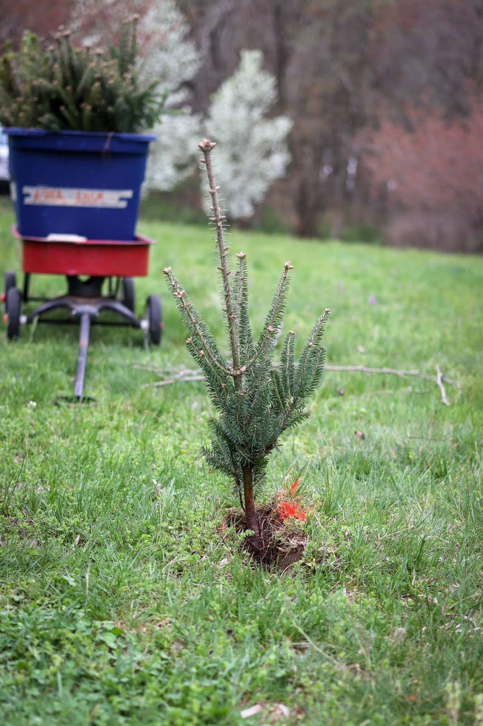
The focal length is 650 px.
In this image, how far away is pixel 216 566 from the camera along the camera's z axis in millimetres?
2277

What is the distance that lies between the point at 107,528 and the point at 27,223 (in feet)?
9.05

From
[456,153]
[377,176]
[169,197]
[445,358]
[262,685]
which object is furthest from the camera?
[169,197]

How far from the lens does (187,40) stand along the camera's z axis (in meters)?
23.8

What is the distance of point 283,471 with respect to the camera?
293cm

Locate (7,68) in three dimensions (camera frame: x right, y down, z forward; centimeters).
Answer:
(-166, -208, 457)

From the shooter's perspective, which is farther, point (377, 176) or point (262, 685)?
point (377, 176)

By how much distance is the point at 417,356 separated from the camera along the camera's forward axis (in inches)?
202

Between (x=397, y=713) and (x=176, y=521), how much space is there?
108 centimetres

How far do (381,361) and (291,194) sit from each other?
25.8 m

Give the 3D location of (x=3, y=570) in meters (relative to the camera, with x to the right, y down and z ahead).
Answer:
(-0.80, 0.69, 2.17)

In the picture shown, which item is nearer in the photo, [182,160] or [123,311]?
[123,311]

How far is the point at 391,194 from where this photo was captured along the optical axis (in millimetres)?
25391

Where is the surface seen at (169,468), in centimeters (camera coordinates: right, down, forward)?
(-32, 47, 287)

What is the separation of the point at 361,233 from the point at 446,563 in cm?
2940

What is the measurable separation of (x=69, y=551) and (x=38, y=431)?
3.64ft

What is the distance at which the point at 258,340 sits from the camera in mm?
2182

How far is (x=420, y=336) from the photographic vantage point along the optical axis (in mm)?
5719

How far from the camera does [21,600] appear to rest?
6.79ft

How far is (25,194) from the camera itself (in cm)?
442

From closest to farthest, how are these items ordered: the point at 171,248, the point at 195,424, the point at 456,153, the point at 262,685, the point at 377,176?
1. the point at 262,685
2. the point at 195,424
3. the point at 171,248
4. the point at 456,153
5. the point at 377,176

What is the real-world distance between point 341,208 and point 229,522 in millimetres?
27625
